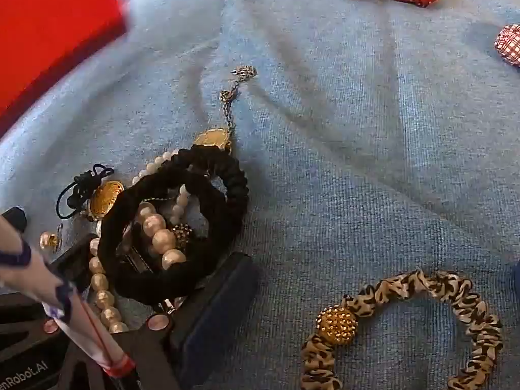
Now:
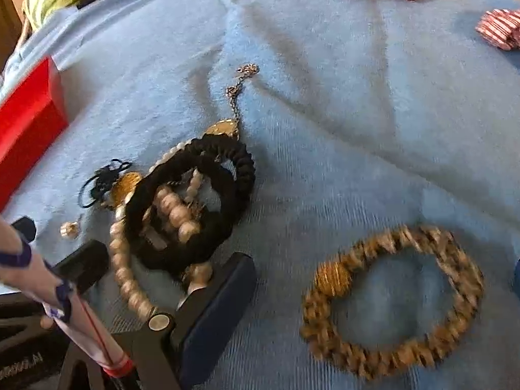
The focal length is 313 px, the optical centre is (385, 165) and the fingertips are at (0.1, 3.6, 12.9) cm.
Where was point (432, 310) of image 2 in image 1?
[447, 365]
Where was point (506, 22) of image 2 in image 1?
out of view
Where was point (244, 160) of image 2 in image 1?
[236, 179]
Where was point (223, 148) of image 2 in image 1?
[213, 162]
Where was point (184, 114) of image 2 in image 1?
[173, 119]
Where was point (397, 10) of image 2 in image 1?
[407, 17]
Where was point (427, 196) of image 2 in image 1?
[442, 235]
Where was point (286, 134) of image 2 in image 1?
[283, 151]
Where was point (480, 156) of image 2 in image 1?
[495, 185]
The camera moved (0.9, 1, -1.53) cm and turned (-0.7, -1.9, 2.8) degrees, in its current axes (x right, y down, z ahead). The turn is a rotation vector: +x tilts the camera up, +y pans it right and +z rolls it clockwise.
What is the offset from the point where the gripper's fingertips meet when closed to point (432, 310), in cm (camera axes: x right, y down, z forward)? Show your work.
Same point in image 1: (447, 365)
Lens distortion: too large to triangulate
Estimated depth ~ 10.5 cm
Right of the camera ~ 1.7 cm
Down from the camera ~ 5.3 cm
Offset = (right, down, depth) - fingertips = (1.7, 5.3, 10.5) - (0.1, 3.6, 12.9) = (1.6, 1.7, -2.4) cm
If I closed now, would that point be between the fingertips? maybe
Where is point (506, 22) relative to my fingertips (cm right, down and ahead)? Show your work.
Same point in image 1: out of view, so can't triangulate
Estimated depth ~ 18.5 cm
Right of the camera ~ 8.2 cm
Down from the camera ~ -9.6 cm
Offset = (right, down, depth) - fingertips = (8.2, -9.6, 18.5) - (0.1, 3.6, 12.9) = (8.1, -13.2, 5.6) cm
If I closed now, would that point be between the fingertips? no
